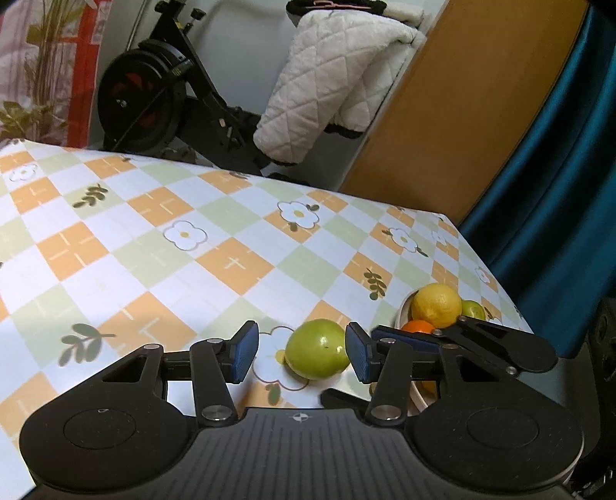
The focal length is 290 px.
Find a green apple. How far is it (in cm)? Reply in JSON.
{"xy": [318, 354], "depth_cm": 18.9}
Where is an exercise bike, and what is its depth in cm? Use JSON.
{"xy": [162, 89], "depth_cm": 81.7}
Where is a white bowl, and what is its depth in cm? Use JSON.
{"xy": [404, 308], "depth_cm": 28.1}
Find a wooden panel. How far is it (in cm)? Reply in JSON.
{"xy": [474, 96], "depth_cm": 46.5}
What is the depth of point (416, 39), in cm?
61.1
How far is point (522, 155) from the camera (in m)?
0.499
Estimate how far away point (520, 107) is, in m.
0.443
